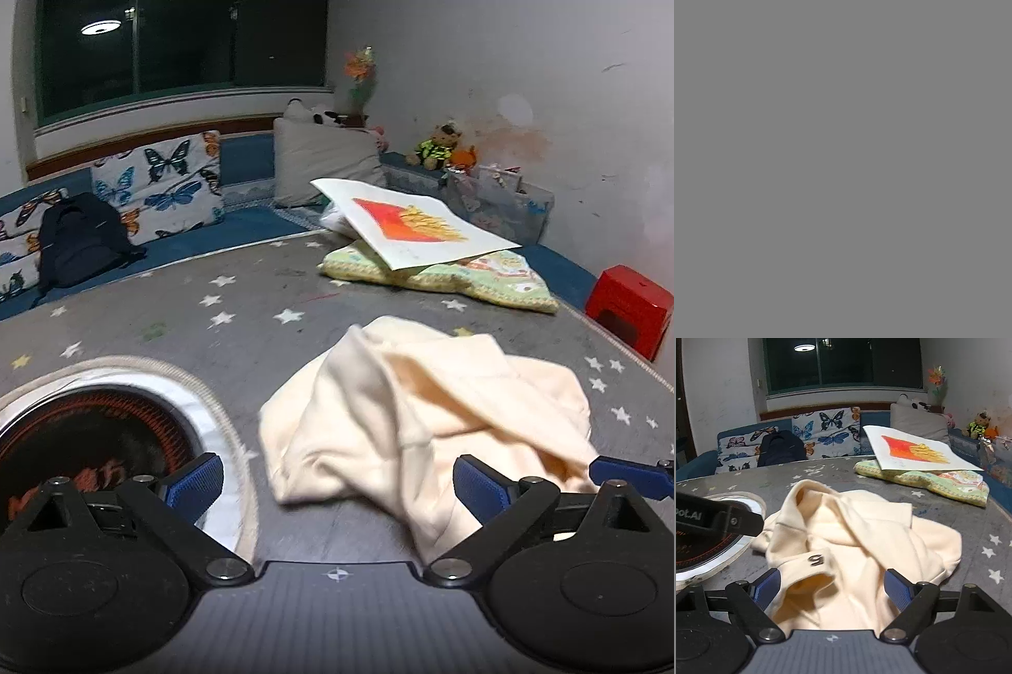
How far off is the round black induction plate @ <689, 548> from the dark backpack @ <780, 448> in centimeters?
139.6 centimetres

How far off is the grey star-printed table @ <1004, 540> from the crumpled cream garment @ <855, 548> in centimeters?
24.1 centimetres

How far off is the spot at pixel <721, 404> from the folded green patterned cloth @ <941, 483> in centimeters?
222.8 centimetres

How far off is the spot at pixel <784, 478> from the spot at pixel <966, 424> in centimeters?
204.3 centimetres

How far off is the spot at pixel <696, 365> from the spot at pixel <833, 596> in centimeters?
254.7 centimetres

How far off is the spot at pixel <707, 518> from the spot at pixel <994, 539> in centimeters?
35.0 centimetres

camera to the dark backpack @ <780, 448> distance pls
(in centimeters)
156.4 centimetres

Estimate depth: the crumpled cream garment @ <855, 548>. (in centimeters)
23.7 centimetres

